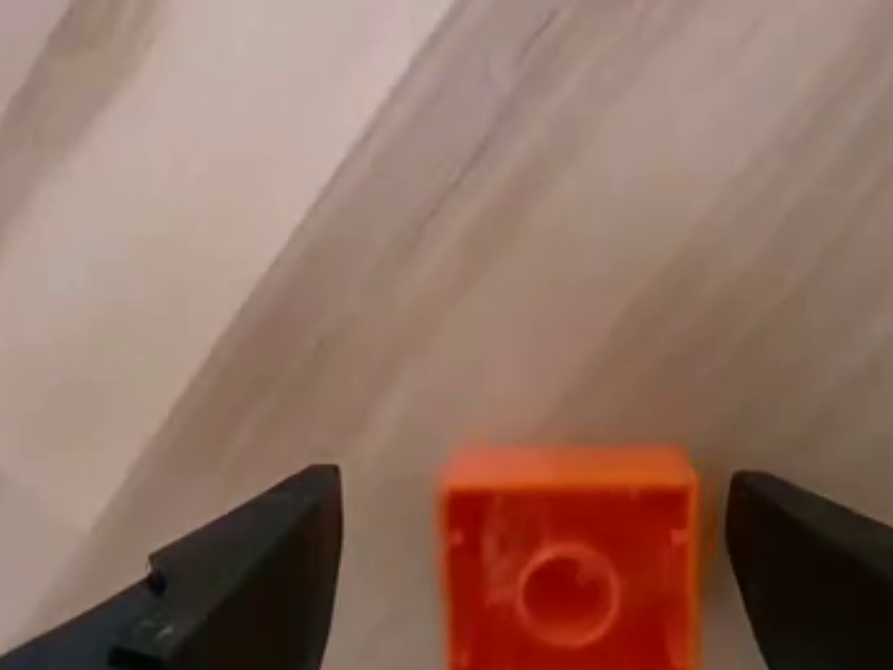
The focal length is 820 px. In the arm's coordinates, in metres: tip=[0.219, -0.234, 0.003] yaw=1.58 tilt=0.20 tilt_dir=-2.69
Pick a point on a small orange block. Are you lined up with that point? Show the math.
Small orange block: pixel (563, 518)
Spot straight below the gripper: (531, 513)
Error right in the image: about 0.004 m
Error up in the image: about 0.002 m
Image right, in the arm's axes = (cos(yaw), sin(yaw)) = (cos(1.58), sin(1.58)) = (-0.009, 1.000)
Image up, in the arm's axes = (-sin(yaw), cos(yaw)) = (-1.000, -0.009)
Move = error right * image right + error up * image up = 0.004 * (-0.009, 1.000) + 0.002 * (-1.000, -0.009) = (-0.002, 0.004) m
Target = tip + move = (0.219, -0.234) + (-0.002, 0.004) = (0.217, -0.230) m
Distance to move = sqrt((-0.002)^2 + 0.004^2) = 0.004 m
Lined up (within 0.02 m)? 0.004 < 0.02, so yes
